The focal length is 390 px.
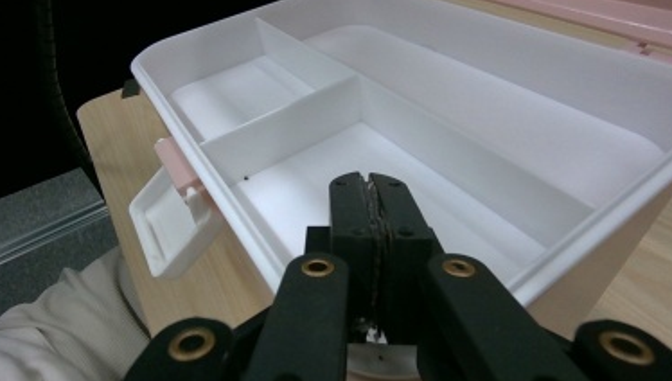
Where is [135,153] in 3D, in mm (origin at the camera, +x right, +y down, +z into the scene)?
(-188, -35, 361)

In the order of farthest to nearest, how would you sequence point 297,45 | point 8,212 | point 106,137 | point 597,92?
point 8,212, point 106,137, point 297,45, point 597,92

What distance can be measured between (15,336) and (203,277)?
0.128 metres

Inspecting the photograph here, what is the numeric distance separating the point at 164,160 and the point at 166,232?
3.0 centimetres

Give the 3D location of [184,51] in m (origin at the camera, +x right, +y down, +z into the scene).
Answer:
(-0.085, -0.078, 0.214)

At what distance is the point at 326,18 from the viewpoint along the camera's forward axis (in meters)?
0.253

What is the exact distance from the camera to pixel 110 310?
27.4 cm

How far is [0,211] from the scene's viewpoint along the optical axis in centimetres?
124.2

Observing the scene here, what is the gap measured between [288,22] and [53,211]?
130.7 cm

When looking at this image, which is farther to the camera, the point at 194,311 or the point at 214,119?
the point at 194,311

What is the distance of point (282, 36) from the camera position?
0.217 m

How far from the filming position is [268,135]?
15.7cm

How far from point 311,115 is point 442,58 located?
0.100 m

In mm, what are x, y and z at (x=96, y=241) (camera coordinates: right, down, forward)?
(-685, 146, 1102)

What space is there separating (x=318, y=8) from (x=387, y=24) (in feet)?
0.148

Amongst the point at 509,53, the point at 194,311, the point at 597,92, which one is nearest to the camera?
the point at 597,92

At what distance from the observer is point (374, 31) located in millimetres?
255

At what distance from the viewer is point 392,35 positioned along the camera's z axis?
247mm

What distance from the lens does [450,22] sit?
0.678ft

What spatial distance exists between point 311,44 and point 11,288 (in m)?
1.199

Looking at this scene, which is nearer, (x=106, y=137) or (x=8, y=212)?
(x=106, y=137)

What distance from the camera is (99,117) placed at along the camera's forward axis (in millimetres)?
418

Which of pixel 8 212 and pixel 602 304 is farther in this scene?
pixel 8 212
